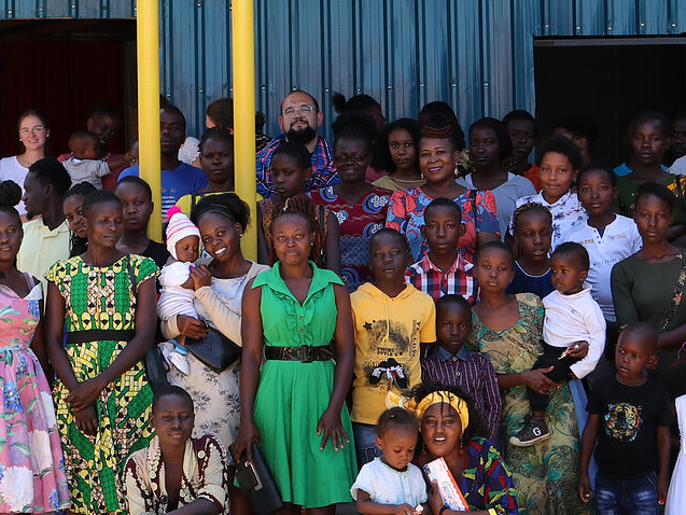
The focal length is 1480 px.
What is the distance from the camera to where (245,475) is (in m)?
5.65

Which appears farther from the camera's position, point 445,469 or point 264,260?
point 264,260

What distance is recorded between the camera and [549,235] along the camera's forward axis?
642cm

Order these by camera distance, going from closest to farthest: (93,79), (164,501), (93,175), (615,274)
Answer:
1. (164,501)
2. (615,274)
3. (93,175)
4. (93,79)

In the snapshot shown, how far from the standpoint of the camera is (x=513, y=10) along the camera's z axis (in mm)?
8952

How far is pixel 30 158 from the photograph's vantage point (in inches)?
319

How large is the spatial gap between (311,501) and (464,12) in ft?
13.4

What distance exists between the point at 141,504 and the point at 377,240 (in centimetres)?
142

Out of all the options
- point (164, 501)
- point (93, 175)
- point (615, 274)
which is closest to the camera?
point (164, 501)

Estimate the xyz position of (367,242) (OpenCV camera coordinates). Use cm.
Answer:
(11, -6, 669)

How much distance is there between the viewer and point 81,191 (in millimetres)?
6284

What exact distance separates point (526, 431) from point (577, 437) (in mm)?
267

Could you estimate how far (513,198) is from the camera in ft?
23.8

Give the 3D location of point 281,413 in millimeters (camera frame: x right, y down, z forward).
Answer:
(-240, 610, 5794)

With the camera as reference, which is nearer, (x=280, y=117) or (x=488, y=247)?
(x=488, y=247)

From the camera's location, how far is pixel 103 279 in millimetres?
5774

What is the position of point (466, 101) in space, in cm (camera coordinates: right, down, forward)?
(72, -91, 888)

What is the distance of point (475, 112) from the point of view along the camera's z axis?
8.88 meters

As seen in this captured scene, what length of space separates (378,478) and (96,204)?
5.05 ft

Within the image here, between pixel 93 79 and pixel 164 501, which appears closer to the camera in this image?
pixel 164 501

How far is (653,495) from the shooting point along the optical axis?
6.10m

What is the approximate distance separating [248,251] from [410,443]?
1.63 m

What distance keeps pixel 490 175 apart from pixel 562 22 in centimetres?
192
